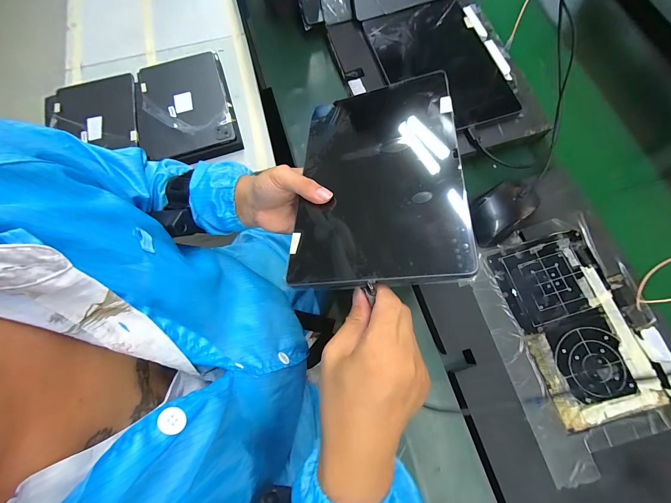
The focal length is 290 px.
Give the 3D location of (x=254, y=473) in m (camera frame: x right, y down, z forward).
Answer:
(-0.088, 0.242, 0.313)

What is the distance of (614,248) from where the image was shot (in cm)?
36.7

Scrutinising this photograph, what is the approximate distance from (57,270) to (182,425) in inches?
5.38

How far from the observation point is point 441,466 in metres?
0.333

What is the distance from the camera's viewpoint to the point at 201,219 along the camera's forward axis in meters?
0.370

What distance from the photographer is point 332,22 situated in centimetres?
49.7

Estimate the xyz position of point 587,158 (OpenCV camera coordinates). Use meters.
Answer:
(0.555, -0.205, 0.630)

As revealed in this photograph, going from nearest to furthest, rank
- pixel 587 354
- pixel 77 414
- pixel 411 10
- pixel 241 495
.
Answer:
pixel 77 414, pixel 241 495, pixel 587 354, pixel 411 10

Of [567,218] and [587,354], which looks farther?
[567,218]

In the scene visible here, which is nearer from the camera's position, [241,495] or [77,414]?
[77,414]

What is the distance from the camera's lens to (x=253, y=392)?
334 mm

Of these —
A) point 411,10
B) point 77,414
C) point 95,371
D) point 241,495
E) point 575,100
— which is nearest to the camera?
point 77,414

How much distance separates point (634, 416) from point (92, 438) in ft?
1.656

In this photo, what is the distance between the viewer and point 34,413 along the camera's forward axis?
0.540ft

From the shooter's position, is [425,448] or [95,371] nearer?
[95,371]

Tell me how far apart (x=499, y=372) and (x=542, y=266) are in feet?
0.479

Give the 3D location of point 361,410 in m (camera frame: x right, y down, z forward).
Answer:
(0.019, 0.116, 0.209)

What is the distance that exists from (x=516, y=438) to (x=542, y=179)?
328 mm

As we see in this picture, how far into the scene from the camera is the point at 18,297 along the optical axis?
167mm

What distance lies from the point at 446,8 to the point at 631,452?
2.291 ft

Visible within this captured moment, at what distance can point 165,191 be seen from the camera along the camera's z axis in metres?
0.371

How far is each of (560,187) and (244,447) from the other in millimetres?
510

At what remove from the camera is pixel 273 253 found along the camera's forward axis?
0.568m
